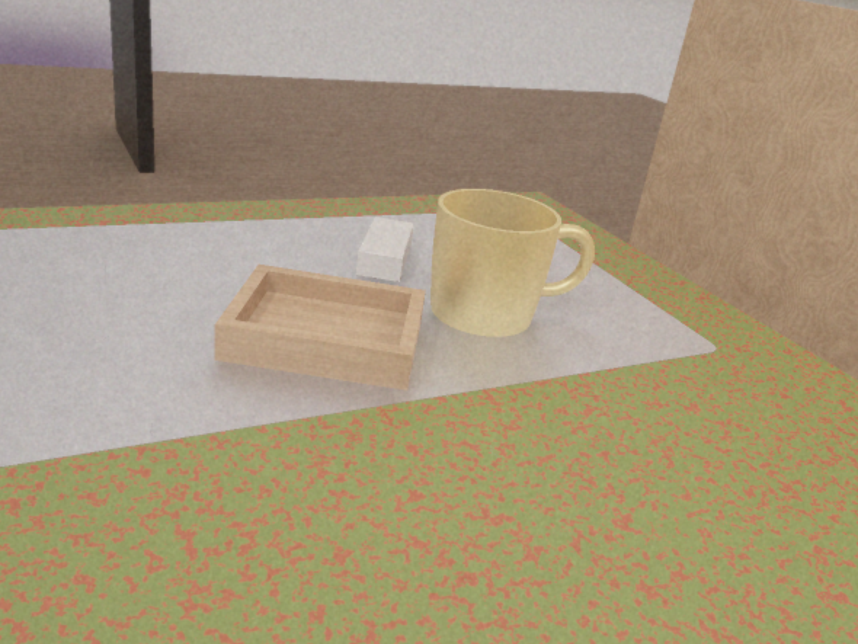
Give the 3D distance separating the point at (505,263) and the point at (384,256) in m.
0.12
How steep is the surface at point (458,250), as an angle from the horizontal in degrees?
88
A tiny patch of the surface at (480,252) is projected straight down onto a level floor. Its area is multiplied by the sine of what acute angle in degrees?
2
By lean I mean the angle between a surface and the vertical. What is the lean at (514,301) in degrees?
6
